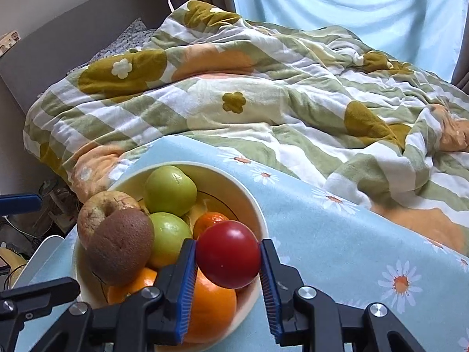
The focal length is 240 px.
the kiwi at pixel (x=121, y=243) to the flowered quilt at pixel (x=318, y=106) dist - 0.575 metres
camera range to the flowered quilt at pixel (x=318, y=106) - 0.571 metres
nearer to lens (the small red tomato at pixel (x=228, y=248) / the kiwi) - The small red tomato
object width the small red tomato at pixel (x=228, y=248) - 0.029 metres
